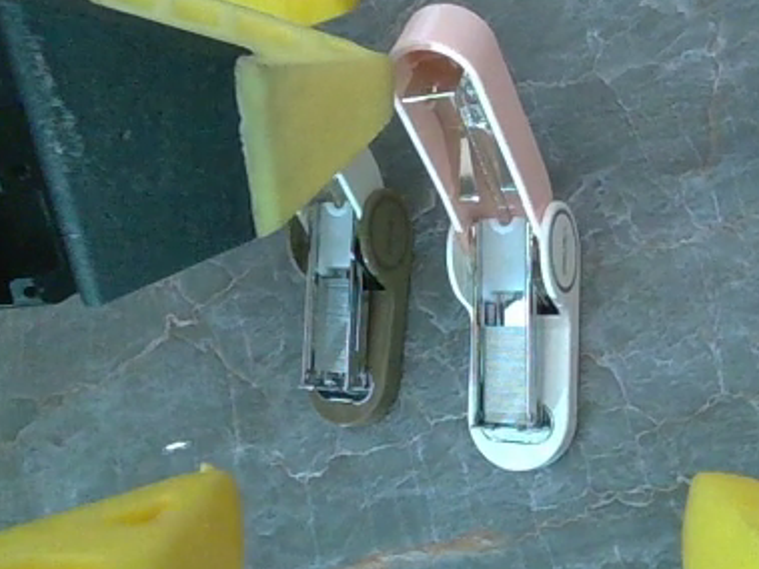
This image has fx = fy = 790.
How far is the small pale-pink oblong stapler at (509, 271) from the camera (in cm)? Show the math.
Real size ≈ 10.9 cm
Opposite edges: (448, 4), (553, 459)
Size in the image = √((553 - 448)² + (459 - 4)²) = 467 px
Depth = focal length · real size / size in the image = 790 · 10.9 / 467 = 18.4 cm
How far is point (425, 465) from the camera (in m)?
0.213
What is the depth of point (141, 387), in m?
0.264
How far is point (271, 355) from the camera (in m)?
0.244
